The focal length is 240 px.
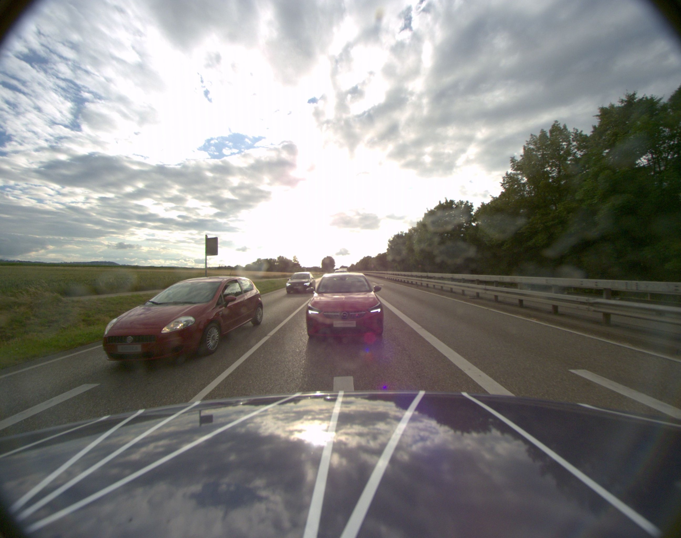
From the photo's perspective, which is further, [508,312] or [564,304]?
[508,312]

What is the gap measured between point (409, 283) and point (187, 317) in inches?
846

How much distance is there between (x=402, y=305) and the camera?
1052 centimetres

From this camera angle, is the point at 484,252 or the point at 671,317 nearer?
the point at 671,317

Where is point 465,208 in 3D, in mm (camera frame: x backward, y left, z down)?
(-39594, -20539, -10399)

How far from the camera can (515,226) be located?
22.8 m

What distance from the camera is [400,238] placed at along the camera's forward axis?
71891mm

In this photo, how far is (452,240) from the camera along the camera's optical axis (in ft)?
120

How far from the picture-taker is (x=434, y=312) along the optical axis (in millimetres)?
8805

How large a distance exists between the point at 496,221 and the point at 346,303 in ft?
74.0

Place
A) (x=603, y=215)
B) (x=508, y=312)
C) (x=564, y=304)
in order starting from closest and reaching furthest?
(x=564, y=304) < (x=508, y=312) < (x=603, y=215)

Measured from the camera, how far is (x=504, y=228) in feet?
74.6

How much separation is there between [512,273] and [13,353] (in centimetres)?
3381

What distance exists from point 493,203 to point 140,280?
3163cm

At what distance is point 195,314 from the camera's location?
445 cm

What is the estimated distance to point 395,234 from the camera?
75.5 metres

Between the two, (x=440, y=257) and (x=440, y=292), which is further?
(x=440, y=257)

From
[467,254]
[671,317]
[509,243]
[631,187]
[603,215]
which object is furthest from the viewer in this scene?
[467,254]

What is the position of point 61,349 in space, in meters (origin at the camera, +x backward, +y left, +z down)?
(-5.63, 6.60, 1.82)

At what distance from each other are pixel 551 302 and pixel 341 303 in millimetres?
5848

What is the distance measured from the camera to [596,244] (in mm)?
16473

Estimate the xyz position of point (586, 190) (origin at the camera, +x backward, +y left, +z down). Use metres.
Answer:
(-14.11, -14.43, -4.79)

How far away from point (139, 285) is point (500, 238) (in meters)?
29.9
